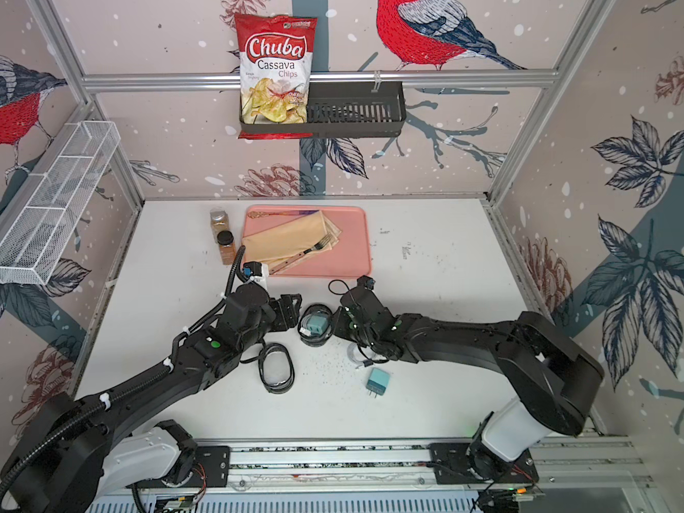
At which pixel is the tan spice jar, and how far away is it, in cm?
(219, 219), 104.5 cm
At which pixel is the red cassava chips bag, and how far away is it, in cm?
(276, 54), 83.7 cm
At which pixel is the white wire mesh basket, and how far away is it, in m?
(28, 250), 0.709 m
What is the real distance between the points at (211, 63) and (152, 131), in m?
0.28
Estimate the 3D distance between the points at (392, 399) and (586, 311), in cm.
50.8
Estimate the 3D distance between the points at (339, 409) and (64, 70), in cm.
102.3
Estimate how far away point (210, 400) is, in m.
0.85
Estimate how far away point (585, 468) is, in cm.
74.6
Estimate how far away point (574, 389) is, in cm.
45.6
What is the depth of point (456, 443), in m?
0.77
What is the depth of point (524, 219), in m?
1.11
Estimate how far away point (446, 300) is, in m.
0.99
